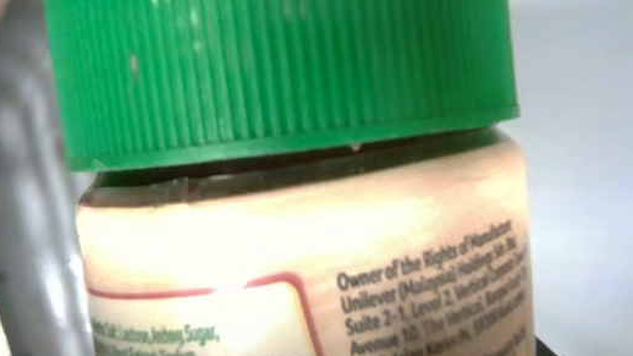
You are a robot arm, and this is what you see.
1. How far does the surface at (70, 234) lie from the point of view of this shot? [centimetres]
Its depth is about 16.5 cm.
2. Looking at this photo, what's the depth of the surface at (552, 7)? [centimetres]
The surface at (552, 7) sits about 15.4 cm away.
3. From the camera, how far is the surface at (37, 307)? [centimetres]
Roughly 16.7 cm.
4. The surface at (54, 200) is how far from the surface at (70, 234)? [centimetres]
My estimate is 1.6 cm.
5. At what distance from the camera does the surface at (73, 354) appear? [centimetres]
The depth is 17.8 cm.
6. what is distance of the surface at (54, 200) to the camera
[centimetres]
Its depth is about 15.9 cm.
